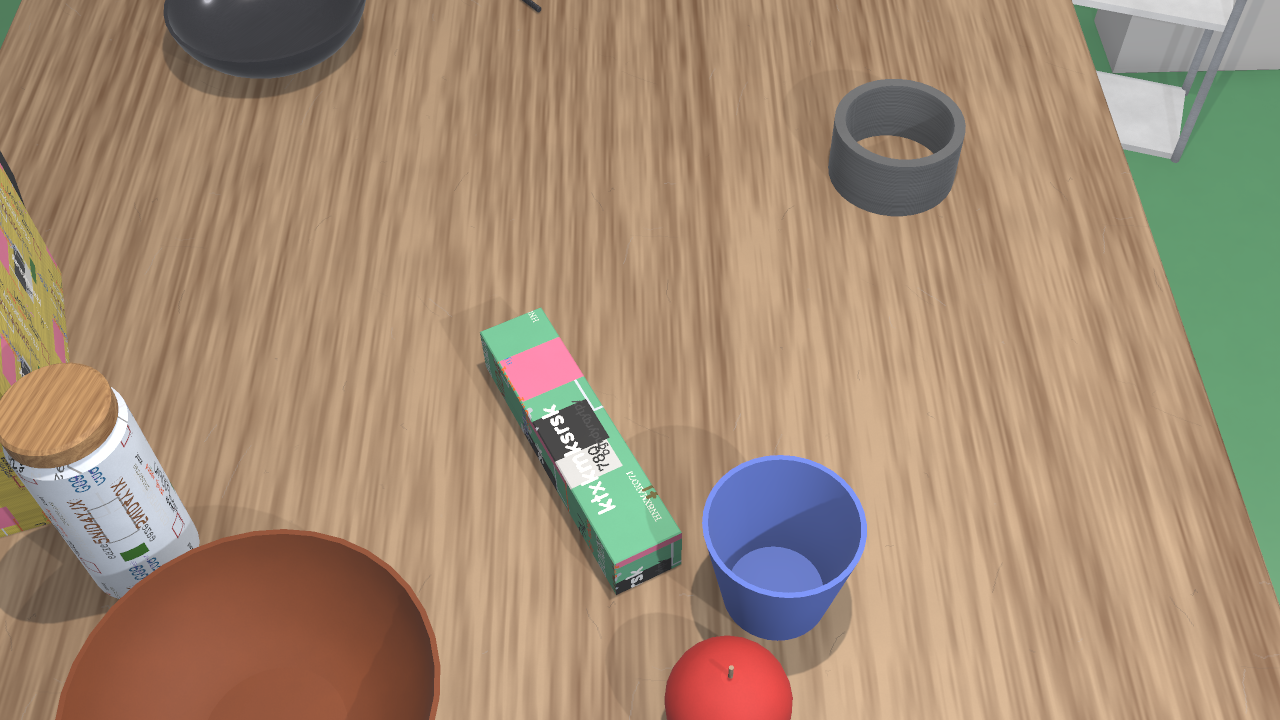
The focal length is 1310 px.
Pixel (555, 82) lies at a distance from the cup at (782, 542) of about 44.1 cm.
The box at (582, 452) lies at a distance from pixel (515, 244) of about 21.1 cm.
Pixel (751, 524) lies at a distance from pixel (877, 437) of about 11.7 cm.
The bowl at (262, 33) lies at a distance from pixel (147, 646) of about 54.9 cm.
